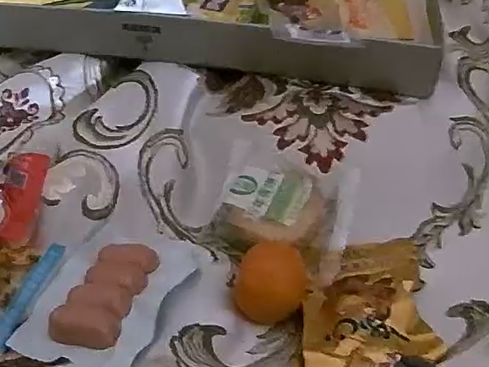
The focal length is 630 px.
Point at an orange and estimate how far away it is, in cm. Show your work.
Position in the image: (273, 276)
Edges: (261, 323), (281, 242)
Apparent size = √((281 - 261)² + (323 - 242)²) = 83 px
Actual size ≈ 3.7 cm
Depth = focal length × actual size / apparent size = 630 × 3.7 / 83 = 28.1 cm
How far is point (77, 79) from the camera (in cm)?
39.7
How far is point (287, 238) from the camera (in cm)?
30.3
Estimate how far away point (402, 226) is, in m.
0.33
